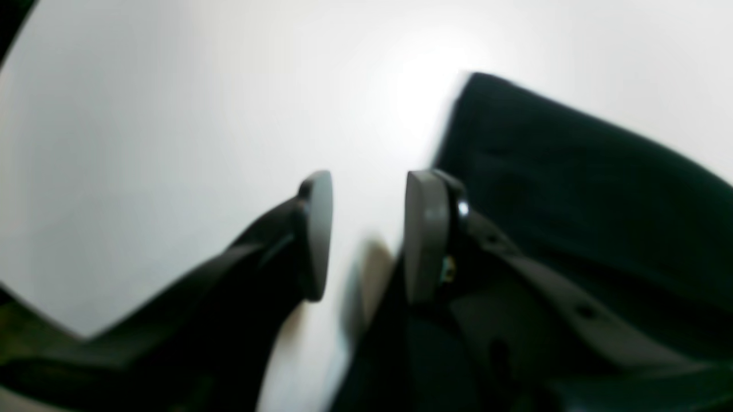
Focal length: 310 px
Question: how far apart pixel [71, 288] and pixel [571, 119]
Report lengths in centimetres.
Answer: 25.9

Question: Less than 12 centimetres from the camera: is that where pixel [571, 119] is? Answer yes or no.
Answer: No.

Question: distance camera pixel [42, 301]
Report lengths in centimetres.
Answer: 14.7

